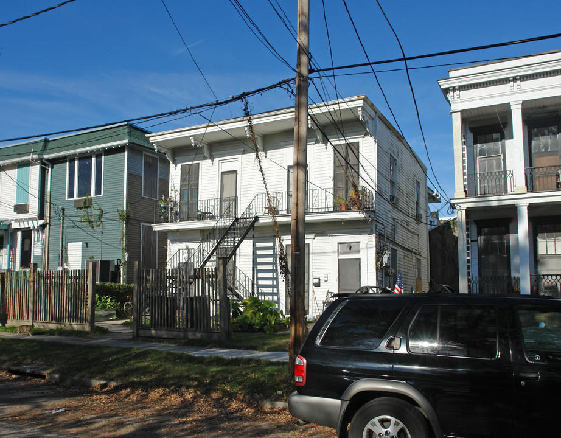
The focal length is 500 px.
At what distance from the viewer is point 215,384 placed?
793 centimetres

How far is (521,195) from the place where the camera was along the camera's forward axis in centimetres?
1450

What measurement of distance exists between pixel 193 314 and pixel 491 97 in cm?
1092

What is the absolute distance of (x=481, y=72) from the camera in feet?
49.4

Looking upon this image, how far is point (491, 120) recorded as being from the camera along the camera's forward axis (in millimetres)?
16297

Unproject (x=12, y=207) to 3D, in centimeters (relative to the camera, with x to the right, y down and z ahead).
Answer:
(-1433, -63, 2648)

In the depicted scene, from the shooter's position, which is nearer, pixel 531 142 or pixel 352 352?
pixel 352 352

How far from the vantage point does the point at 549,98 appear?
47.8ft

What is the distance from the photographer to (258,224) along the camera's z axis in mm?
18938

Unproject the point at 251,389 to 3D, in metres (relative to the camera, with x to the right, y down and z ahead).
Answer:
(-0.44, 2.61, 7.57)

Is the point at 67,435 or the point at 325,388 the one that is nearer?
the point at 325,388

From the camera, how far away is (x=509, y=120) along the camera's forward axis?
627 inches

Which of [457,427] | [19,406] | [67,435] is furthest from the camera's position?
[19,406]

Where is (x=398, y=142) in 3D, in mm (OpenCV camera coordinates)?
(4968, -3206, 20797)

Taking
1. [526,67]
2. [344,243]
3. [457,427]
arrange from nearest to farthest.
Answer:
[457,427], [526,67], [344,243]

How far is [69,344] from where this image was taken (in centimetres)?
1189

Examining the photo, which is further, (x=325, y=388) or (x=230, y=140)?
(x=230, y=140)

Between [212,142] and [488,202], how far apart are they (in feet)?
36.9

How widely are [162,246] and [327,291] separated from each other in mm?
10299

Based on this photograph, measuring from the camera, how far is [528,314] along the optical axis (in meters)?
4.43

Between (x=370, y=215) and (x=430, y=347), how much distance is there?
12.6 meters

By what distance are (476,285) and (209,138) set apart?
11699 millimetres

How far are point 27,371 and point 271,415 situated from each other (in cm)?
587
